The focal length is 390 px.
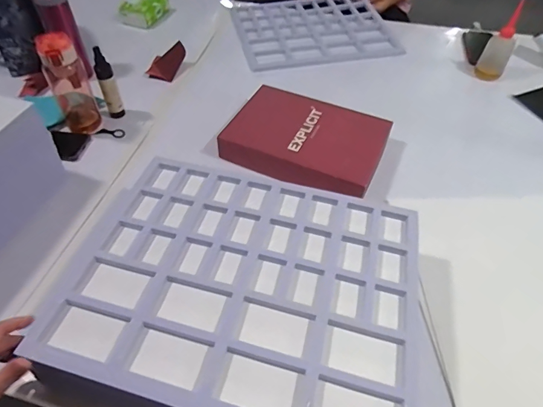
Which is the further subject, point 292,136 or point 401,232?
point 292,136

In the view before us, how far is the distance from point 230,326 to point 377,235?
0.250 m

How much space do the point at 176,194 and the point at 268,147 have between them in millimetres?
226

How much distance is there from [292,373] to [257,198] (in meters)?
0.268

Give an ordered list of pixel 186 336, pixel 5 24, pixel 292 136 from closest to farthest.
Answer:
pixel 186 336 < pixel 292 136 < pixel 5 24

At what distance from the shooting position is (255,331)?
453mm

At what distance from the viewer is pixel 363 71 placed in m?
1.041

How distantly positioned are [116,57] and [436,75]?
3.061ft

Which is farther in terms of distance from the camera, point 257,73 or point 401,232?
point 257,73

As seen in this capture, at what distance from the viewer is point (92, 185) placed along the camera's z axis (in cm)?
75.0

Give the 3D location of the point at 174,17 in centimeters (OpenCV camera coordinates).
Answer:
(-31.7, -60.3, 124.0)

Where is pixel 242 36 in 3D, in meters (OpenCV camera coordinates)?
(-0.090, -0.513, 1.184)

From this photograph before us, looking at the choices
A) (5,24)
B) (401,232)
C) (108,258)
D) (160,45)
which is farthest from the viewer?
(160,45)

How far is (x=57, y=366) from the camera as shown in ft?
1.328

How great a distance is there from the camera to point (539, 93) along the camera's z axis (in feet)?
3.258

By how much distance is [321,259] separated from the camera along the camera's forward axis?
52.8cm

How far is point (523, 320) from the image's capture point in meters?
0.600

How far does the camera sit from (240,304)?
0.476m

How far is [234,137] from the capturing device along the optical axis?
75.8 cm

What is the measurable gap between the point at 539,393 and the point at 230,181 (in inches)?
20.98

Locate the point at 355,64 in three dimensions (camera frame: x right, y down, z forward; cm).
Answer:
(23.0, -38.3, 107.5)

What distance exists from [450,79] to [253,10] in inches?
26.72

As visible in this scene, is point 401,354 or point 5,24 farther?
point 5,24
